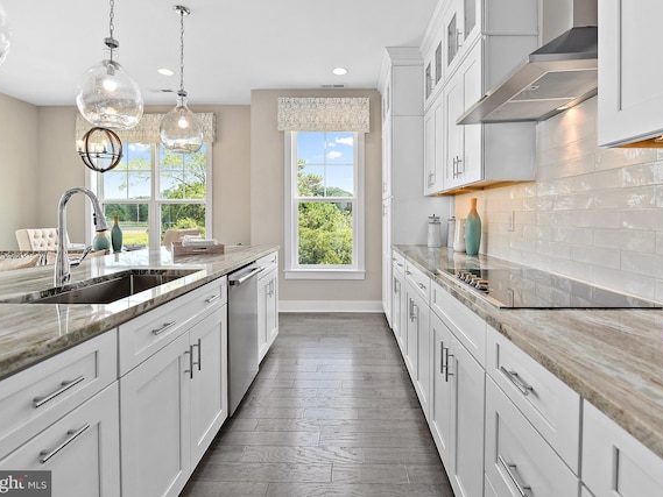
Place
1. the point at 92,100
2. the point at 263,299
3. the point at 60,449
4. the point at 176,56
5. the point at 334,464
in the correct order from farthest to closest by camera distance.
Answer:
the point at 176,56 > the point at 263,299 > the point at 92,100 > the point at 334,464 > the point at 60,449

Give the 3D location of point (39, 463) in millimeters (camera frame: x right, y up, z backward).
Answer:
(-602, -445, -900)

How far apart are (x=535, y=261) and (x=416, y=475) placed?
1251mm

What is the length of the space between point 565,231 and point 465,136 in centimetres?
100

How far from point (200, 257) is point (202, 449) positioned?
130cm

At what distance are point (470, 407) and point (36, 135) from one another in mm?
7231

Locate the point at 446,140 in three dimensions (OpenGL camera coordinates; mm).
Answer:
(869, 815, -3195)

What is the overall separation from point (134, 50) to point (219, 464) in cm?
416

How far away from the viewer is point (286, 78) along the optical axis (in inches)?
204

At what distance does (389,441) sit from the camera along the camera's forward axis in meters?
2.25

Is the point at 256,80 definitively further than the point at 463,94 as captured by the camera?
Yes

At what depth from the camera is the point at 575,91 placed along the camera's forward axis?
1.74m

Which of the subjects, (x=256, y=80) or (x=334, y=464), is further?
(x=256, y=80)

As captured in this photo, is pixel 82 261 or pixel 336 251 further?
pixel 336 251

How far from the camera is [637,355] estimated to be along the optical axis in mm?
823

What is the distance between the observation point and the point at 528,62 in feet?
4.72

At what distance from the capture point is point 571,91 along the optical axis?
173 centimetres

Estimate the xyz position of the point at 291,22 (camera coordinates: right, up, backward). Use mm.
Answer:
(-347, 1995, -3787)

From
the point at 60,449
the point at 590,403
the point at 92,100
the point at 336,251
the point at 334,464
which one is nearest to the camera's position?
the point at 590,403

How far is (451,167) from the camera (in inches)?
121

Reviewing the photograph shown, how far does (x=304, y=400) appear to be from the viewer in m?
2.78

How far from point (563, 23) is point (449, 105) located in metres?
1.25

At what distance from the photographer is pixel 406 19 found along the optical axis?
12.1 feet
